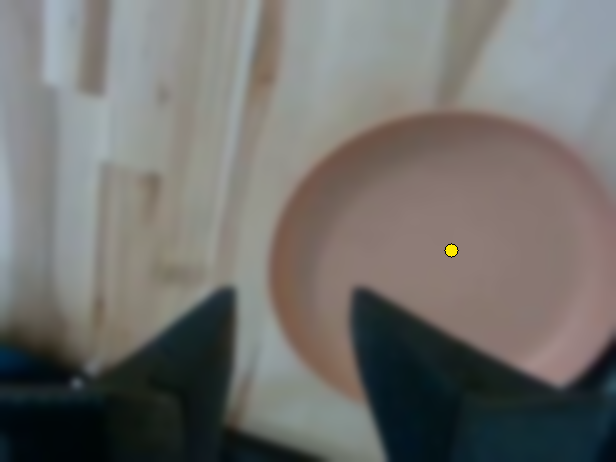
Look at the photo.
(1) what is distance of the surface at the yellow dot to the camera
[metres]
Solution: I'd say 0.239 m.
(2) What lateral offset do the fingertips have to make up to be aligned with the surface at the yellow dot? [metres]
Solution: About 0.099 m to the right.
